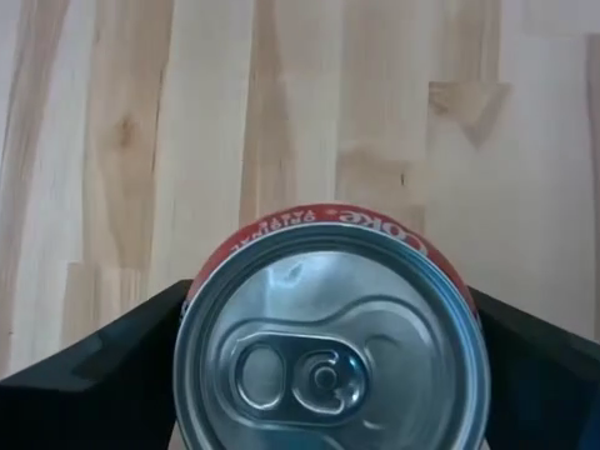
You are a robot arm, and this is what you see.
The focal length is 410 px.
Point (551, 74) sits 7.9 in from the camera.
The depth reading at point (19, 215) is 8.0 in.
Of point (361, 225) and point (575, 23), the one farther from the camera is point (575, 23).
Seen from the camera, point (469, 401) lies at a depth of 2.8 in.
